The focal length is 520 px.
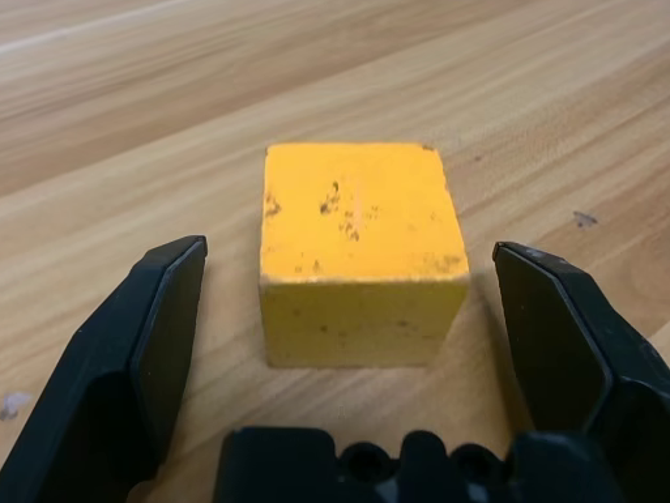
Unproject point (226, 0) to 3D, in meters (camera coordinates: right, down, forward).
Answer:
(-0.050, -0.115, 0.232)

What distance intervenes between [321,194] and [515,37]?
165 mm

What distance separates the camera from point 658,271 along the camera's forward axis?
145 mm

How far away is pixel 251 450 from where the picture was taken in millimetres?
62

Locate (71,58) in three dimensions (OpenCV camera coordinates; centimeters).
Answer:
(-10.4, -7.6, 19.7)

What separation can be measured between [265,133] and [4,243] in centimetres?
8.5

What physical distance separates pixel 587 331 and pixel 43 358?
11.4 centimetres

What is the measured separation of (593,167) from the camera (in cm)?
17.0

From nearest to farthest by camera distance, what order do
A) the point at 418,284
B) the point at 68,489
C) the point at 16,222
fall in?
the point at 68,489
the point at 418,284
the point at 16,222

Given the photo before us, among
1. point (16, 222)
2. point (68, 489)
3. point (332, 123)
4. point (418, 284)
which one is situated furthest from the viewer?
point (332, 123)

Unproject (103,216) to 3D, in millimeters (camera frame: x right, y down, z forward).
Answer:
(-66, -10, 146)

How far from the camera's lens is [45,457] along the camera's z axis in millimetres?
63

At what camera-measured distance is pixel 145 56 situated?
200 mm

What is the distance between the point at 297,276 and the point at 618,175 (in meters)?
0.13

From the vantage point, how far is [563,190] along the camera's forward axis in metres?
0.16

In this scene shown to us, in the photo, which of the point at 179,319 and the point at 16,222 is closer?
the point at 179,319

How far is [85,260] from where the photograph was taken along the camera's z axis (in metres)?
0.14

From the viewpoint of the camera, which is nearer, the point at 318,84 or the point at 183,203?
the point at 183,203

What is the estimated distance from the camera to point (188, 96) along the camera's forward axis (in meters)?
0.18

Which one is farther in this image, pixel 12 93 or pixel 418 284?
pixel 12 93

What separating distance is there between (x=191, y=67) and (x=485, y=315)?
14.4cm

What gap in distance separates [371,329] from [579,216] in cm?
8.7

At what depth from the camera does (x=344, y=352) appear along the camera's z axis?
0.11 m
